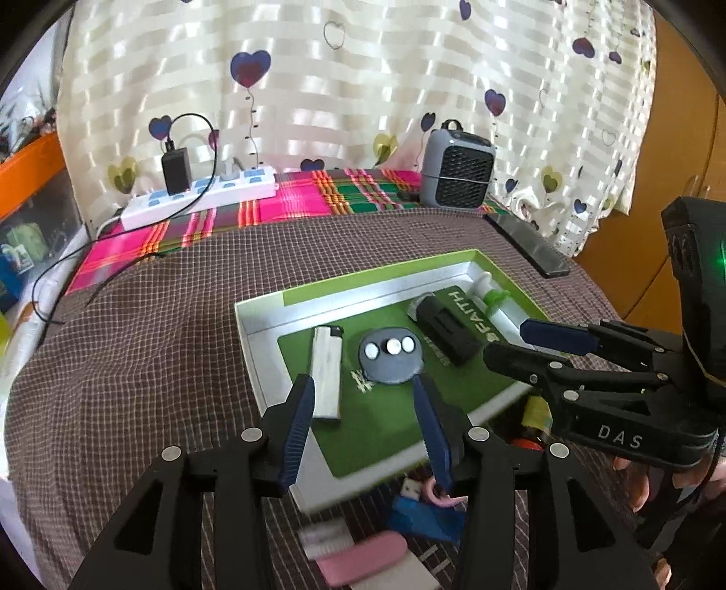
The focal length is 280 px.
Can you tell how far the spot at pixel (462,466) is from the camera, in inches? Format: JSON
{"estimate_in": 2.6}
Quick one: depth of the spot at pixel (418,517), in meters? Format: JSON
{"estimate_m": 0.122}
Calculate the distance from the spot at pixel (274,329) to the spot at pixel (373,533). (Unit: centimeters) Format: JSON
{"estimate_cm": 16.5}
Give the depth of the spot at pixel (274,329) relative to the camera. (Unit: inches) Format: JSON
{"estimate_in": 8.5}
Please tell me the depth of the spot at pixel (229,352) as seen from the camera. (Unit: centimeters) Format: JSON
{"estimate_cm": 19.6}
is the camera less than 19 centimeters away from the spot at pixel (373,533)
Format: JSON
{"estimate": true}
